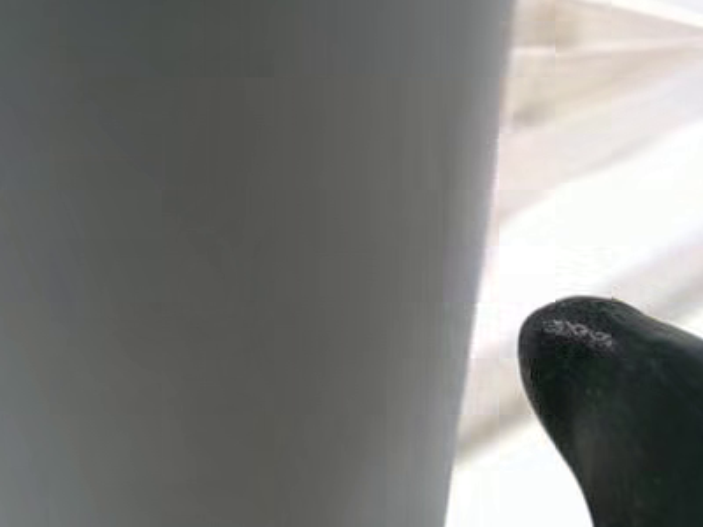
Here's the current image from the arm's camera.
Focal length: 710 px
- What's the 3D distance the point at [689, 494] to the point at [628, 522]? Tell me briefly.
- The point at [689, 494] and the point at [628, 522] are 9 mm apart.
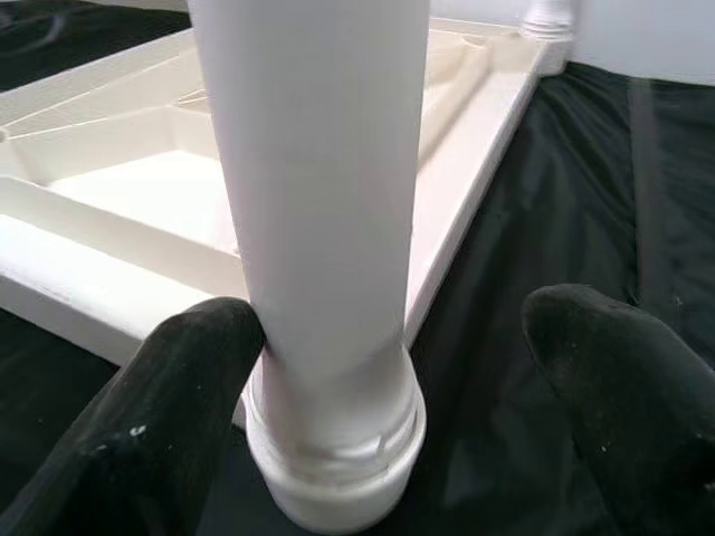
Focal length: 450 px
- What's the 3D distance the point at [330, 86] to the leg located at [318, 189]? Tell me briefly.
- The point at [330, 86] and the leg located at [318, 189] are 15 mm apart.
